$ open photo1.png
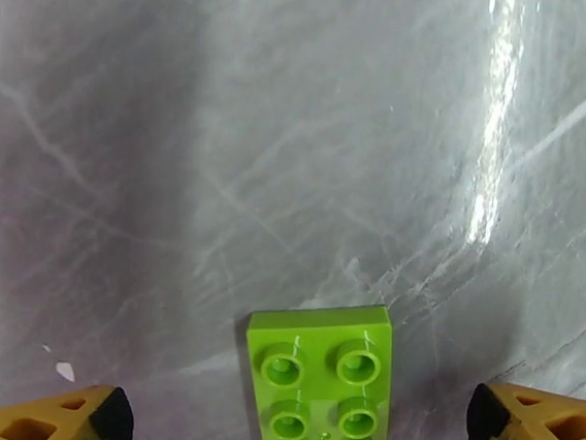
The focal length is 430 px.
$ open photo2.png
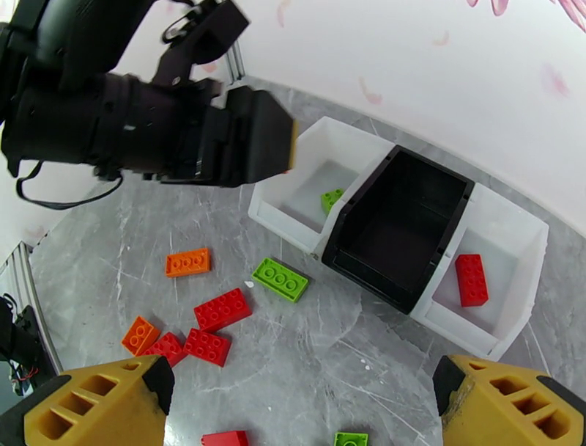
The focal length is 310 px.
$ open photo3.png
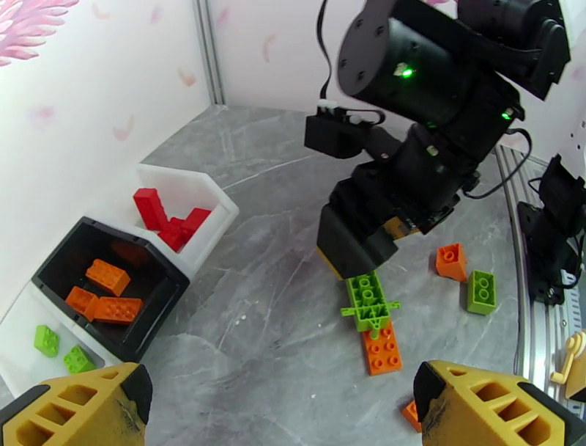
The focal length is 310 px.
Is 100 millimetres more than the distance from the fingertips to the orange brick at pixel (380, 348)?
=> no
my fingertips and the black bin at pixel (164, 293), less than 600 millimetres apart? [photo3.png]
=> yes
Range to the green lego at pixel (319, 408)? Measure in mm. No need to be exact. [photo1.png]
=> about 91 millimetres
